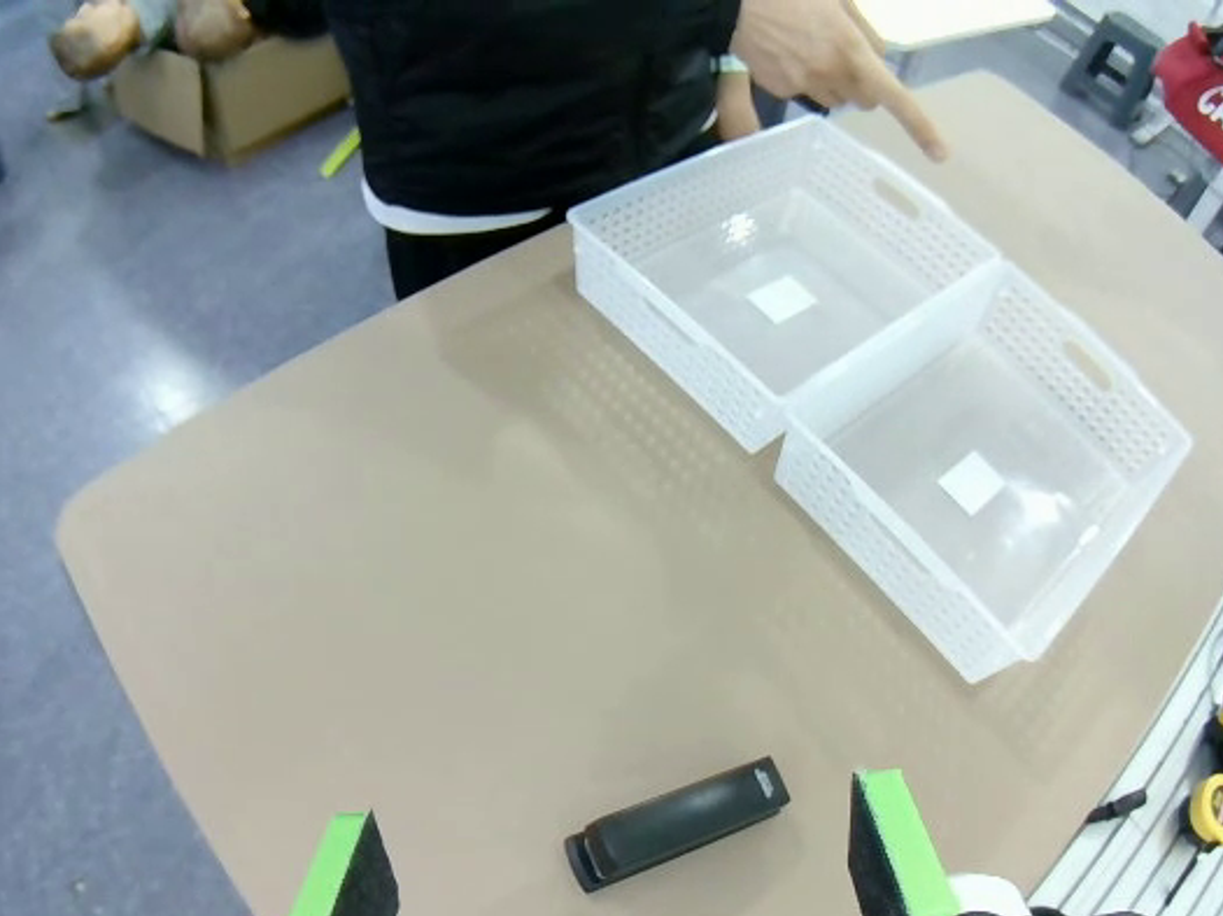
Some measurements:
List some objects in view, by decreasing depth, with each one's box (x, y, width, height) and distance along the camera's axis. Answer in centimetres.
- black step stool: [1060, 12, 102, 116]; 243.4 cm
- cardboard box: [112, 37, 237, 124]; 189.8 cm
- white plastic basket: [568, 117, 429, 333]; 65.1 cm
- white plastic basket: [776, 263, 414, 420]; 57.8 cm

